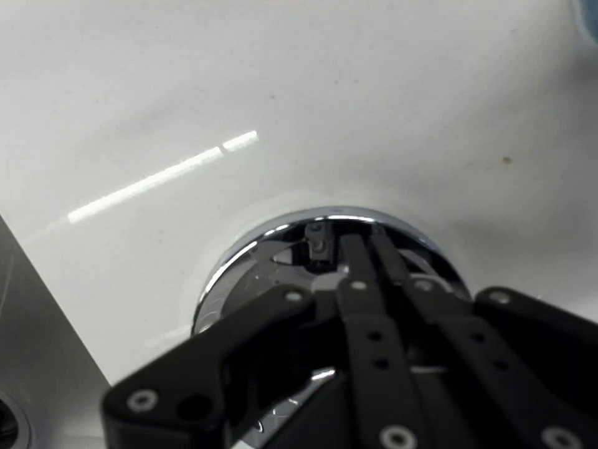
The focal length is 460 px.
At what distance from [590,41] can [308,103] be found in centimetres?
11.1

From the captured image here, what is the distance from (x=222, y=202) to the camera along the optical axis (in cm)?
19.8

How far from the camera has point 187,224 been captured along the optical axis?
201mm

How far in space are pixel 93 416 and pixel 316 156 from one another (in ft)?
0.452

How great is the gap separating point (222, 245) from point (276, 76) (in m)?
0.076

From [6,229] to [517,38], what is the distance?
1.274 feet

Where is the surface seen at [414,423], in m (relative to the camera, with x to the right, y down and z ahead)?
(0.018, 0.031, 0.072)

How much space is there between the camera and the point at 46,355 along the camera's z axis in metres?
0.411

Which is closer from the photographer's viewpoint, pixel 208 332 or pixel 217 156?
pixel 208 332

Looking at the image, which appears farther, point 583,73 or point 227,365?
point 583,73

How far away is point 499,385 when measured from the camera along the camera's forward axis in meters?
0.084

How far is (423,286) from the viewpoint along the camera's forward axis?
0.130 meters

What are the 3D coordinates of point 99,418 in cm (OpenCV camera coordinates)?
(-3.4, 3.3, 7.7)

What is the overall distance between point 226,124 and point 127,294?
0.301ft

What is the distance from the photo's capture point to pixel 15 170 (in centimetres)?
19.3

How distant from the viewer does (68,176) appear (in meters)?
0.194

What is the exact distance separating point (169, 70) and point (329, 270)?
0.105 m

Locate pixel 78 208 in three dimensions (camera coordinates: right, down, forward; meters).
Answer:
(-0.097, -0.007, 0.198)

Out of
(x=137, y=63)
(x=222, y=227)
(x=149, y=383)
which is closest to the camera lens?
(x=149, y=383)

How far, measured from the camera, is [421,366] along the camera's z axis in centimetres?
11.5

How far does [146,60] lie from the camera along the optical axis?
0.180 meters

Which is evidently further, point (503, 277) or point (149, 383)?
point (503, 277)

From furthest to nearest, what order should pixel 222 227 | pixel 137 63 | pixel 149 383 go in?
pixel 222 227 → pixel 137 63 → pixel 149 383
